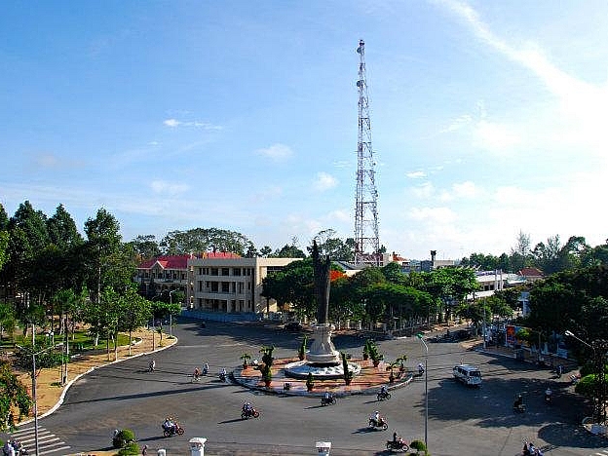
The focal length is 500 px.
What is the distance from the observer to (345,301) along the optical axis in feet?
211

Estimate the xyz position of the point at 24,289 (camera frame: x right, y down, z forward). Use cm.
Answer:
(-3174, 705, 5681)

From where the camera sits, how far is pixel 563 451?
79.6 feet

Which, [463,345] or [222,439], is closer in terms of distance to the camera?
[222,439]

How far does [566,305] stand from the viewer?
1504 inches

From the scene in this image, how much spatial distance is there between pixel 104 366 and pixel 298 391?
1996 centimetres

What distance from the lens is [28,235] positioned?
5953 centimetres

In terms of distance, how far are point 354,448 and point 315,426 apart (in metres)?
3.96

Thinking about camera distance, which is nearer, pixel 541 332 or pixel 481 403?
pixel 481 403

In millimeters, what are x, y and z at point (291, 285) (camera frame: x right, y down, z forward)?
(-1700, 8111, 69990)

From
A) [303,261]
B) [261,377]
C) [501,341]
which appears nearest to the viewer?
[261,377]

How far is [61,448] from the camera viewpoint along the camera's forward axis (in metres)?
24.4

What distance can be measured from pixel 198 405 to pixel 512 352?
33817mm

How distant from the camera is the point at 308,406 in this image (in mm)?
32094

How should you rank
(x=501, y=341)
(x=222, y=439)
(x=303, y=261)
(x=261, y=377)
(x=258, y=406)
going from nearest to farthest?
(x=222, y=439) < (x=258, y=406) < (x=261, y=377) < (x=501, y=341) < (x=303, y=261)

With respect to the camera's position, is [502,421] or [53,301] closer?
[502,421]

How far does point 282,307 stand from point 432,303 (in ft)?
76.6

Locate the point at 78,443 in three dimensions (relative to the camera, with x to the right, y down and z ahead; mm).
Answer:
(-11348, 10864, 25151)

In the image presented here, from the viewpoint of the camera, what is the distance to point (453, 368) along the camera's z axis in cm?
4094

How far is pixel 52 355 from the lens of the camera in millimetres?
36516

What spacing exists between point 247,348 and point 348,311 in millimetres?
16842

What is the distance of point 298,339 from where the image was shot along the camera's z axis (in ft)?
195

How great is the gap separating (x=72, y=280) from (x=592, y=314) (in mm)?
50118
